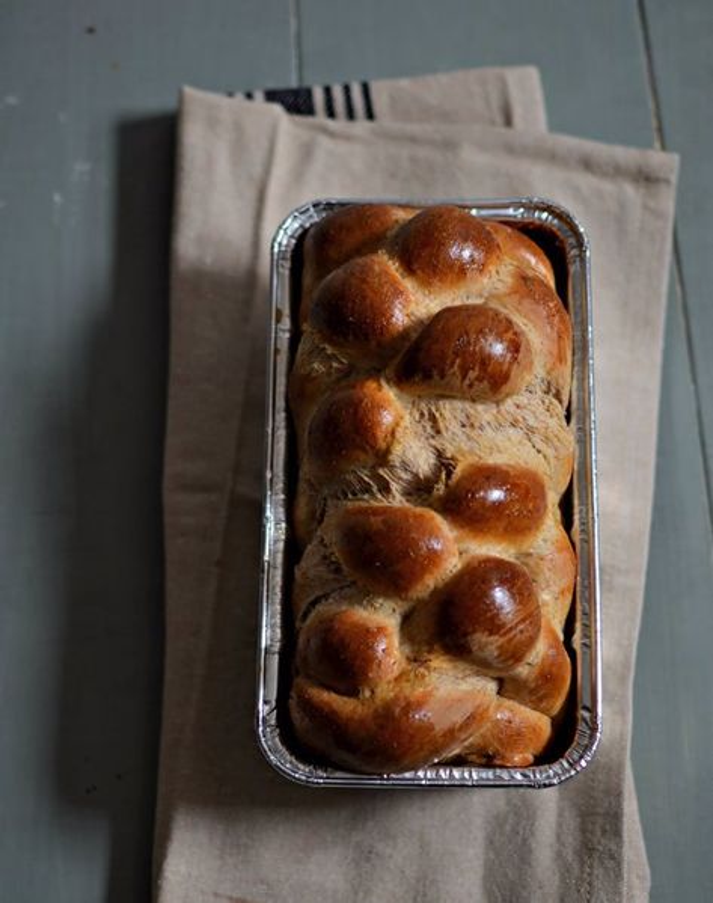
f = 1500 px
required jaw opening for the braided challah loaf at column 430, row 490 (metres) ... 0.094
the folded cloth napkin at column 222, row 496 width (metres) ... 0.196
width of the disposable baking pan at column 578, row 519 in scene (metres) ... 0.123
